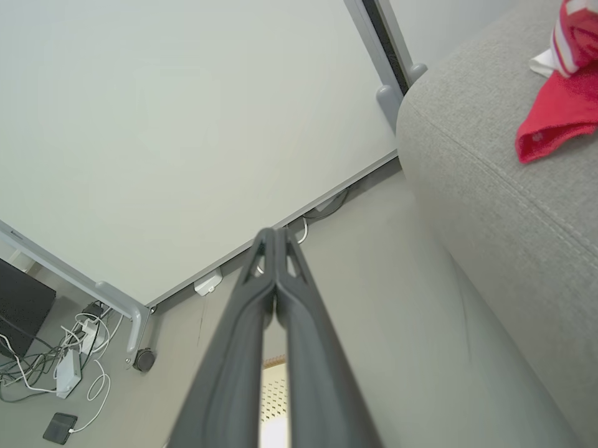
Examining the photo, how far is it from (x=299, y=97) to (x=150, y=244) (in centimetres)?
56.6

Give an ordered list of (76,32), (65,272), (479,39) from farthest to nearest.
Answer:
(65,272)
(76,32)
(479,39)

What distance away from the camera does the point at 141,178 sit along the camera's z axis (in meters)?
0.716

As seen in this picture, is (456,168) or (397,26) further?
(397,26)

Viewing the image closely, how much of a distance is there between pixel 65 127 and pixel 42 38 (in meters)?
0.174

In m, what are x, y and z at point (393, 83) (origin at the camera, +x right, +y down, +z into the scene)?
(0.211, -0.317, 0.691)

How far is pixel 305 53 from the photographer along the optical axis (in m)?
0.619

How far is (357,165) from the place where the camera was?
797 mm

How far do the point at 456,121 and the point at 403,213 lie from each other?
1.466 ft

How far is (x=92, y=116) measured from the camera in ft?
2.010

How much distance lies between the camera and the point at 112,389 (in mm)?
916

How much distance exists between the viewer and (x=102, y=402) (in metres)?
0.897

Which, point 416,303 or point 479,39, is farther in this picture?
point 416,303

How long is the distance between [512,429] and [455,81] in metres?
0.444

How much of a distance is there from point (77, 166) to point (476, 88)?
78.5cm

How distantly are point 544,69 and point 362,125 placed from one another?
0.490 m

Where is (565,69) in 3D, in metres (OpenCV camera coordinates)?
(0.200, -0.117, 0.231)

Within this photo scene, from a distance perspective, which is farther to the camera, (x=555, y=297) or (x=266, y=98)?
(x=266, y=98)

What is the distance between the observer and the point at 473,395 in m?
0.449

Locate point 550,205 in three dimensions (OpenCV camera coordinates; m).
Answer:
(0.169, -0.012, 0.210)

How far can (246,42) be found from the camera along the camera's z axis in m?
0.587

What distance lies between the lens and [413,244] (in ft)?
2.202

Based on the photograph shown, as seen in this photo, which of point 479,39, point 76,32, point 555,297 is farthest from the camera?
point 76,32
